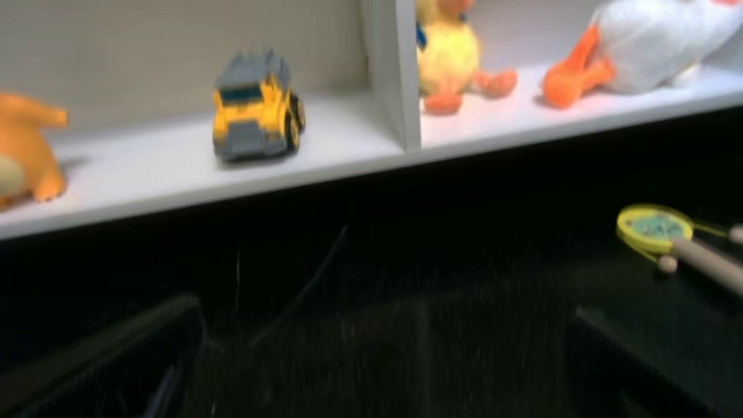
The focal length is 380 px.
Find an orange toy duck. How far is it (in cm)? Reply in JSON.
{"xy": [23, 146], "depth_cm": 27.3}
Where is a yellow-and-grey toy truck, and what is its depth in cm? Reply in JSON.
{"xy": [258, 103], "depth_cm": 28.0}
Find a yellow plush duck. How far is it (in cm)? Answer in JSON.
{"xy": [452, 58], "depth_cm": 33.2}
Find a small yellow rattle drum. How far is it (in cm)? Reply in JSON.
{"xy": [666, 232], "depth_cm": 29.5}
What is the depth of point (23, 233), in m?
0.27
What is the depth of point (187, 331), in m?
0.09
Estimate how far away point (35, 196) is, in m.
0.29
